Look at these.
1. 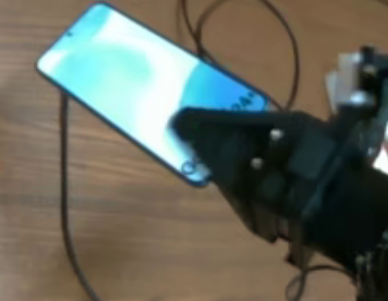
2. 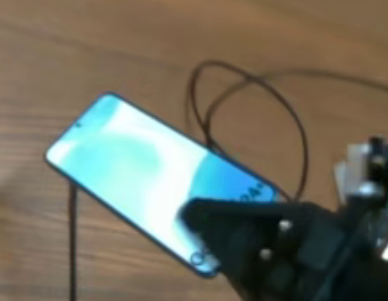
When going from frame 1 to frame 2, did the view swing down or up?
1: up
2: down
1
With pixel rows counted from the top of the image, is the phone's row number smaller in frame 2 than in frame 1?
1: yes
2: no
2
